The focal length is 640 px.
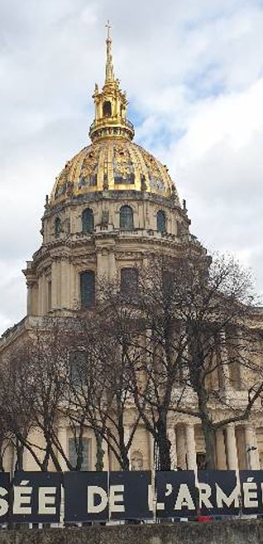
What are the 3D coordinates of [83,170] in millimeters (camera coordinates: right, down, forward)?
(-5895, -12445, 79840)

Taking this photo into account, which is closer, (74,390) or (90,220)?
(74,390)

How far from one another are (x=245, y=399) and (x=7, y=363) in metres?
26.4

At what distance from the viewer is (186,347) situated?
2934 centimetres

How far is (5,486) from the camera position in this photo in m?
7.85

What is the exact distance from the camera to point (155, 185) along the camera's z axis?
7933 centimetres

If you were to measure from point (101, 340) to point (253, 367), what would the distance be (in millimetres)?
7491

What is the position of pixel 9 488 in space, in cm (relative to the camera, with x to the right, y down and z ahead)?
(-151, 267, 785)

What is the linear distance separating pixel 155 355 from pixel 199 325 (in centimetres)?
246

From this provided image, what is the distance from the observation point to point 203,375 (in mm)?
27090

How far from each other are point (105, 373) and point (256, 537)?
2359 cm

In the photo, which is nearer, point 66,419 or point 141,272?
point 141,272

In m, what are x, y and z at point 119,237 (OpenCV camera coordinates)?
(-1.35, -3.83, 71.62)

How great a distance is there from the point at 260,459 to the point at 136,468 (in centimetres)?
1453

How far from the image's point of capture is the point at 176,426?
58387mm

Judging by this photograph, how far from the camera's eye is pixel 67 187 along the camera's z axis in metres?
79.4

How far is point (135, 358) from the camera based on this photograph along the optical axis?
3086 cm

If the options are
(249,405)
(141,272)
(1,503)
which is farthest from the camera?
(141,272)

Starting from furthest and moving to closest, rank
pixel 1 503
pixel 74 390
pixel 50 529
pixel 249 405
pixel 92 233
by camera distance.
pixel 92 233
pixel 74 390
pixel 249 405
pixel 1 503
pixel 50 529

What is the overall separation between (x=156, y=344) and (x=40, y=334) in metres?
20.6

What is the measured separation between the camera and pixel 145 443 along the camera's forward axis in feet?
184

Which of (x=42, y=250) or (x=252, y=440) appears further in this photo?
(x=42, y=250)

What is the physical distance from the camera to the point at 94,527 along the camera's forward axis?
6674 mm
